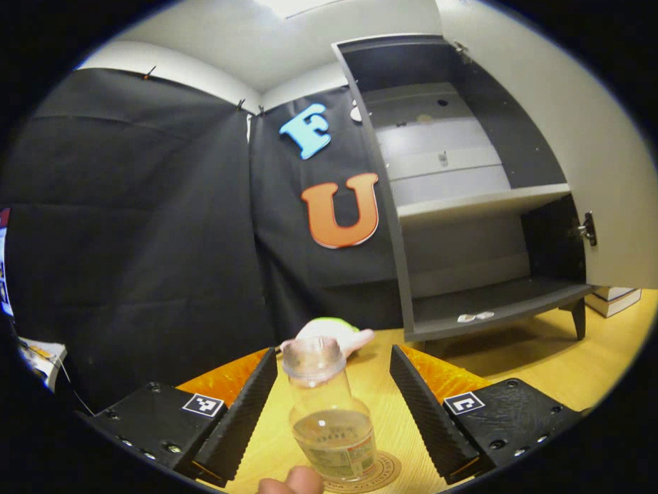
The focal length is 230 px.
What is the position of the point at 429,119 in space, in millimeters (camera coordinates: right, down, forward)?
(310, -457, 563)

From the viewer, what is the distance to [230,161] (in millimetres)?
906

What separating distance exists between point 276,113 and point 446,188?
102.7 cm

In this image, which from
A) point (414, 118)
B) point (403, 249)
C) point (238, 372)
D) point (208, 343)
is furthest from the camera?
point (208, 343)

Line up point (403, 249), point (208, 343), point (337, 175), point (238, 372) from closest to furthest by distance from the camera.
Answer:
point (238, 372)
point (403, 249)
point (208, 343)
point (337, 175)

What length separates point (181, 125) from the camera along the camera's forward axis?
718 millimetres

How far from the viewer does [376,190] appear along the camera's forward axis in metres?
0.792

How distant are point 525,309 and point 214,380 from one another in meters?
0.383

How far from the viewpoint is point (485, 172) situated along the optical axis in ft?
1.619

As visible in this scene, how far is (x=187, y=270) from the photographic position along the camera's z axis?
27.54 inches

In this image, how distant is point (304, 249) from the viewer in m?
0.861

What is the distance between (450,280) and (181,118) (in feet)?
4.082

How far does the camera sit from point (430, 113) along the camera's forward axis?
56.3 cm

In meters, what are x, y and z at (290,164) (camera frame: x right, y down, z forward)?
(-0.174, -0.417, 0.951)

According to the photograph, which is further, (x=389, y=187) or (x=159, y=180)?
(x=159, y=180)

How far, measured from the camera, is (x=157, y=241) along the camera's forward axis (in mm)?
638

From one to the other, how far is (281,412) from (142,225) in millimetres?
771

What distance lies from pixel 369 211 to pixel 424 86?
59.2 cm

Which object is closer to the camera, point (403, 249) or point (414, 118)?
point (403, 249)

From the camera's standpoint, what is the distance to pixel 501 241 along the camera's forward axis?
1.467ft

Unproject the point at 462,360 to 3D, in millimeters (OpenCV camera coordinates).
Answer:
(273, 267, 358)

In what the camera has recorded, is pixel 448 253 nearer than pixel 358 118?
Yes

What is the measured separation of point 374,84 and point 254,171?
0.691m
